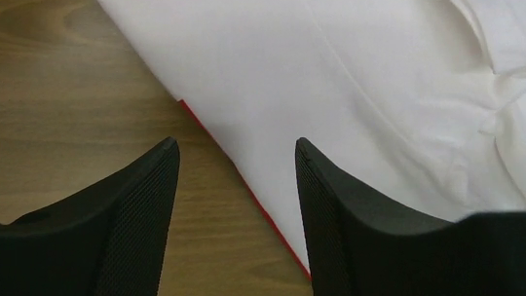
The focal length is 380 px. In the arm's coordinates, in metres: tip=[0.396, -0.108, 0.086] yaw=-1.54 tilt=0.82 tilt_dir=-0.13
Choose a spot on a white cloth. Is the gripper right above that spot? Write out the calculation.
White cloth: pixel (363, 7)
Where the gripper would land: (221, 125)
Offset right in the image ≈ 0.082 m
Offset up in the image ≈ 0.067 m
Image right, in the arm's axes = (cos(yaw), sin(yaw)) = (cos(-1.54), sin(-1.54)) = (0.031, -1.000)
Image up, in the arm's axes = (-sin(yaw), cos(yaw)) = (1.000, 0.031)
Move = offset right × image right + offset up × image up = 0.082 × (0.031, -1.000) + 0.067 × (1.000, 0.031) = (0.070, -0.080) m
New position = tip + move = (0.396, -0.108) + (0.070, -0.080) = (0.466, -0.188) m
Length of the move = √(0.070² + (-0.080)²) = 0.106 m
Lined up (within 0.02 m)? 0.106 ≥ 0.02, so no
